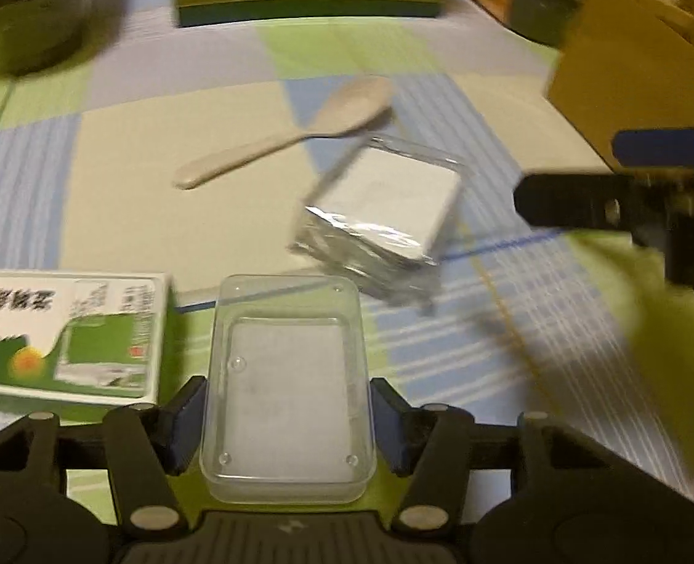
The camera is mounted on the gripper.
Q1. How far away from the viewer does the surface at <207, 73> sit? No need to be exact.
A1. Its depth is about 0.30 meters.

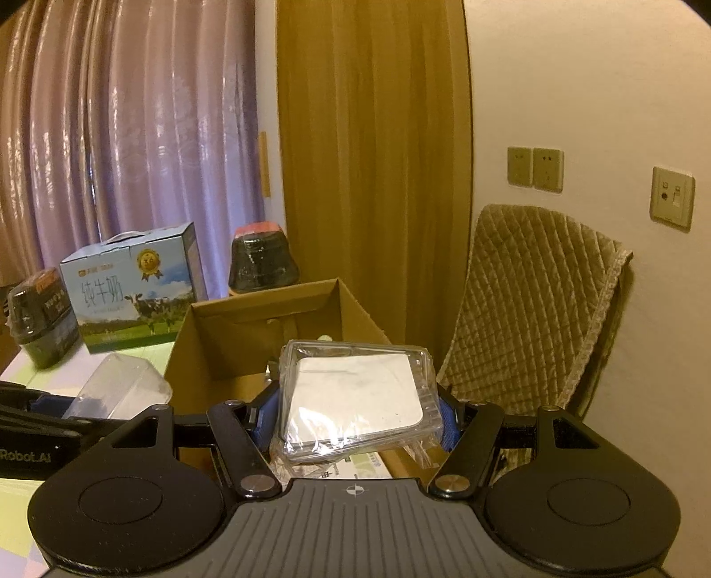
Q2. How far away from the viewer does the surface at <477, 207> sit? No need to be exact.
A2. Its depth is about 0.83 meters.

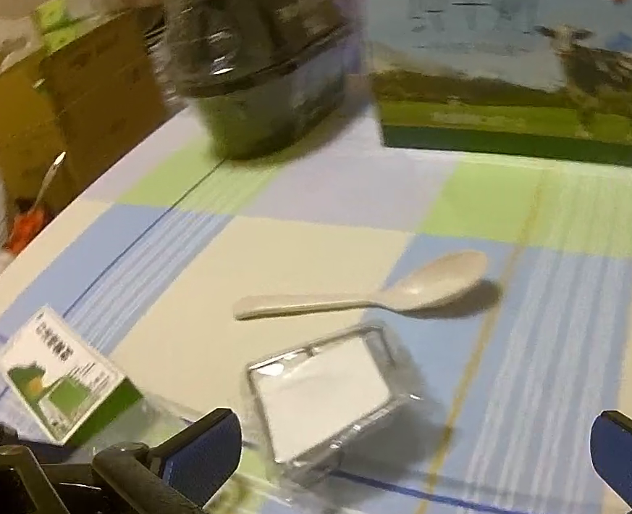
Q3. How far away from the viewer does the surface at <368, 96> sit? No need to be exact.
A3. Its depth is about 0.55 meters.

